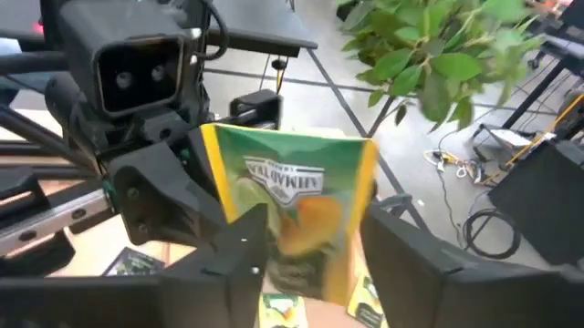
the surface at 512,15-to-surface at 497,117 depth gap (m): 2.956
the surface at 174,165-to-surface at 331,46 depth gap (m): 3.696
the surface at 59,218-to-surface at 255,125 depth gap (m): 0.079
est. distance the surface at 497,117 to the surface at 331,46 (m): 2.122
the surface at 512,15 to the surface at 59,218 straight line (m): 0.412
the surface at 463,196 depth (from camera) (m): 2.182
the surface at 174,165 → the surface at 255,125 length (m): 0.078
